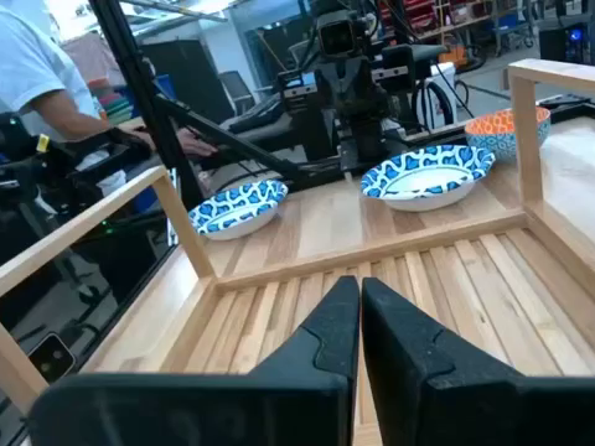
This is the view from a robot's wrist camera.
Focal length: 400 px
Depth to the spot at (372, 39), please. It's roughly 56.7 centimetres from the lens.
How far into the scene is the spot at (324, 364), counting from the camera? Estimated at 6.1 centimetres.
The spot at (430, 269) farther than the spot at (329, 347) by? Approximately 33.6 centimetres.
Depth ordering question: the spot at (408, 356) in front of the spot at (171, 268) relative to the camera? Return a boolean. true
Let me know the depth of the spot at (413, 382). That's 6.1 centimetres.
